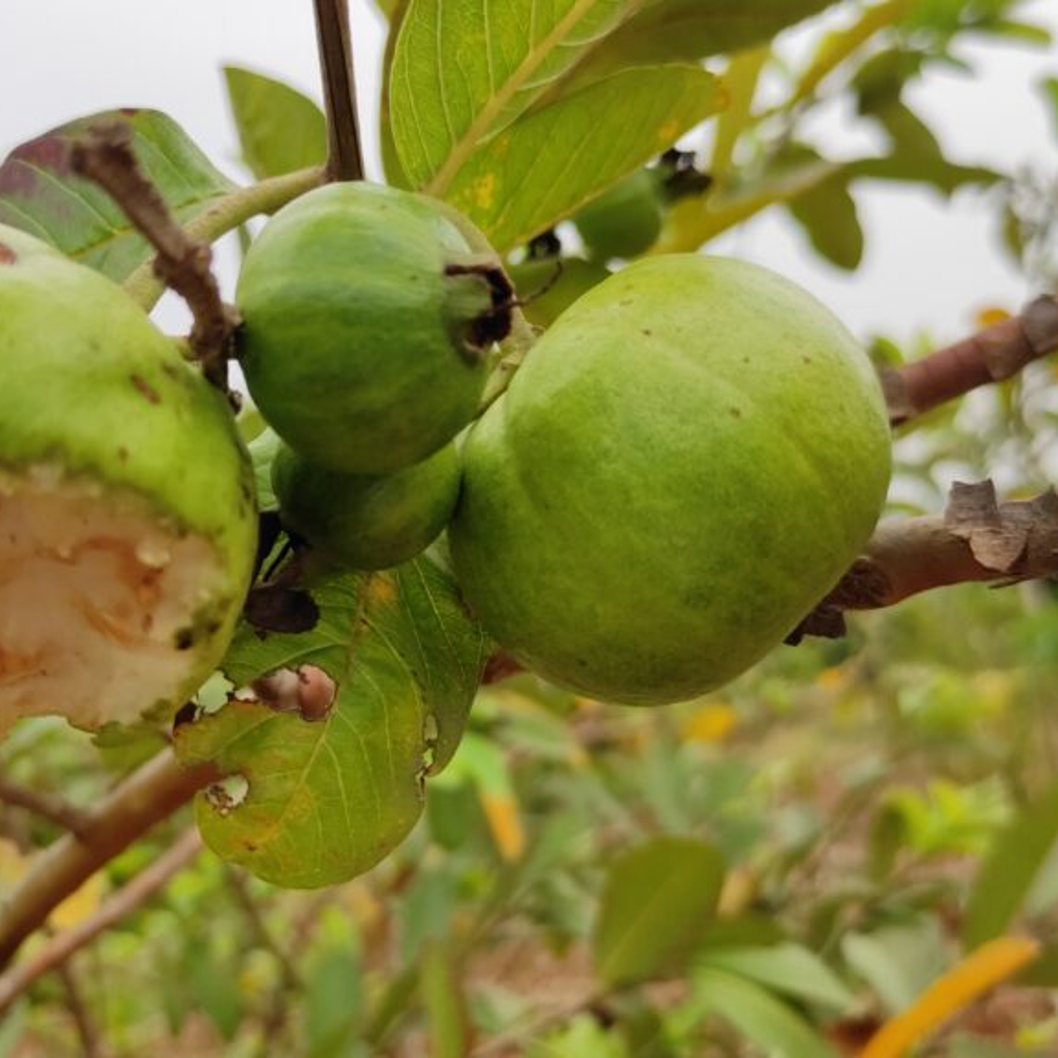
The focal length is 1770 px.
Question: If I'm looking through this camera, how far away is the chewed leaf at x=337, y=726 in centimeters? Round it.
Answer: About 22 centimetres

Question: what depth is pixel x=500, y=78 at
[centimeters] Round it.
Answer: About 23 centimetres

Question: Guess how far pixel x=676, y=309 is from the lens. [centimeters] Round it.
Answer: About 21 centimetres

Question: Tell me the distance from the viewpoint to pixel x=612, y=443. [centimeters] Round it.
Answer: About 20 centimetres

Question: Estimate the camera's range to pixel x=522, y=524. [centimeters] Round it.
Answer: About 21 centimetres

